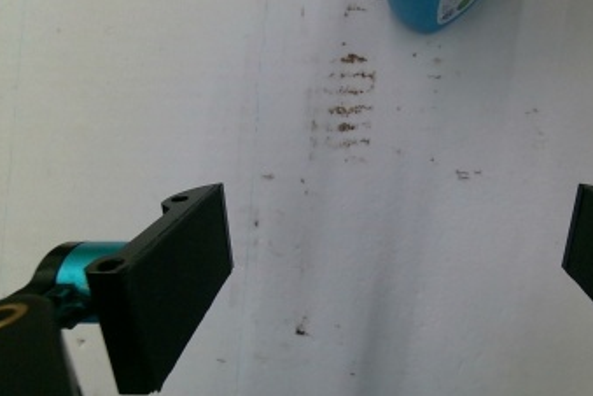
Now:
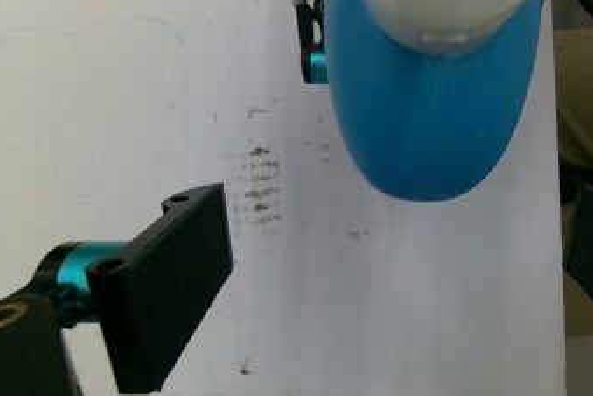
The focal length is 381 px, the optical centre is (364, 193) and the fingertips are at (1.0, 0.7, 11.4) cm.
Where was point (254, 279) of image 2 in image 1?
[328, 217]
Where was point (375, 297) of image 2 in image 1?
[479, 256]
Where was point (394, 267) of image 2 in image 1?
[508, 220]
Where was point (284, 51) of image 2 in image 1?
out of view
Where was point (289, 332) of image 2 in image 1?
[363, 288]
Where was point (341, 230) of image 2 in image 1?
[446, 166]
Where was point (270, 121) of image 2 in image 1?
[370, 23]
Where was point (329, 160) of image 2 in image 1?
[440, 77]
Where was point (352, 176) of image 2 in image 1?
[466, 101]
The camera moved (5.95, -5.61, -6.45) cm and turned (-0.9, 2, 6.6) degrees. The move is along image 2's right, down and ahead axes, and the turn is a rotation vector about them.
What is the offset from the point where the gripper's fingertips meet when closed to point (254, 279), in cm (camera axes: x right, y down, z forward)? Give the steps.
Match in image 1: (328, 217)
Lens distortion: small
With the camera's turn undone = (328, 217) rotated by (0.9, -2, -6.6) degrees = (317, 216)
Shift in x = 317 - 254 = 63 px
Pixels from centre = 317 - 364 = -47 px
Depth = (focal length · move right - pixels from centre · move ahead) / shift = (381 · 5.95 - (-47) · (-6.45)) / 63 = (2266.95 - 303.15) / 63 = 1963.8 / 63 = 31.2 cm
Right of the camera = (x - centre x) · depth / focal length = (254 - 364) · 31.2 / 381 = -9.0 cm
Down from the camera = (y - centre y) · depth / focal length = (279 - 193) · 31.2 / 381 = 7.0 cm
From the fingertips = (right, down, depth) - fingertips = (-9.0, 7.0, 31.2) - (1.0, 0.7, 11.4) = (-10.0, 6.3, 19.8) cm
If I closed now, would that point be between the fingertips? no
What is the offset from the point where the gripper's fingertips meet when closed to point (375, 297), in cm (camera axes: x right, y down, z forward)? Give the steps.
Match in image 1: (479, 256)
Lens distortion: small
With the camera's turn undone = (479, 256) rotated by (0.9, -2, -6.6) degrees = (470, 237)
Shift in x = 470 - 375 = 95 px
Pixels from centre = 470 - 364 = 106 px
Depth = (focal length · move right - pixels from centre · move ahead) / shift = (381 · 5.95 - 106 · (-6.45)) / 95 = (2266.95 - (-683.7)) / 95 = 2950.65 / 95 = 31.1 cm
Right of the camera = (x - centre x) · depth / focal length = (375 - 364) · 31.1 / 381 = 0.9 cm
Down from the camera = (y - centre y) · depth / focal length = (297 - 193) · 31.1 / 381 = 8.5 cm
From the fingertips = (right, down, depth) - fingertips = (0.9, 8.5, 31.1) - (1.0, 0.7, 11.4) = (-0.1, 7.8, 19.7) cm
If I closed now, would that point be between the fingertips? no
